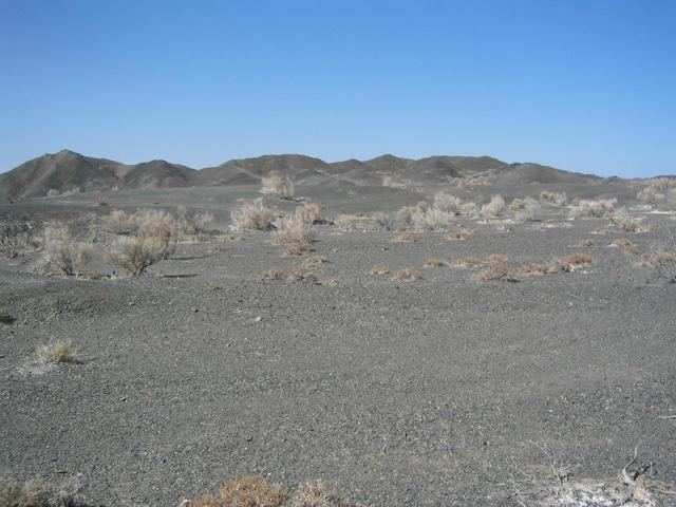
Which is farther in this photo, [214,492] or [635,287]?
[635,287]

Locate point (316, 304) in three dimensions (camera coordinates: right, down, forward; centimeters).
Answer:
(-45, 105, 1367)

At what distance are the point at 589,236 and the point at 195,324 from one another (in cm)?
1968

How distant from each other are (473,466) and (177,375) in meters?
4.54

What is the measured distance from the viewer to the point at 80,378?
29.1ft

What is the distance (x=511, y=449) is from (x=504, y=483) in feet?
2.59

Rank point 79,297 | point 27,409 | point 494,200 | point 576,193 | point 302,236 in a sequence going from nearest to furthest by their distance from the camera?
point 27,409
point 79,297
point 302,236
point 494,200
point 576,193

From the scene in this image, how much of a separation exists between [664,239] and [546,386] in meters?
18.8

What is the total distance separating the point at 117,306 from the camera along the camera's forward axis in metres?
13.0

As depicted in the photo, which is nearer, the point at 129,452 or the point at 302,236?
the point at 129,452

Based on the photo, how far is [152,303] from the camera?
1342 cm

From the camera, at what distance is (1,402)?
7902mm

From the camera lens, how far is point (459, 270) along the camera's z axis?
18.7 metres

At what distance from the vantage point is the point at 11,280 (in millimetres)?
14453

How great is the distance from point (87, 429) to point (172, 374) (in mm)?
2022

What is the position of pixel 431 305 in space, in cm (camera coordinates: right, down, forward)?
(191, 107, 1360)

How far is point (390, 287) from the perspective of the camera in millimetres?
15516

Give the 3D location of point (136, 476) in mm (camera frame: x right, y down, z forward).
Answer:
(-1803, 2002, 5957)

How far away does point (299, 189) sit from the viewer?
5697 centimetres

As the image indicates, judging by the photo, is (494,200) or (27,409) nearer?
(27,409)

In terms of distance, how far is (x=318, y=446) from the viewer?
660 cm

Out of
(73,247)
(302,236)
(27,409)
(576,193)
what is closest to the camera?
(27,409)

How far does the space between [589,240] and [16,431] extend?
70.3ft
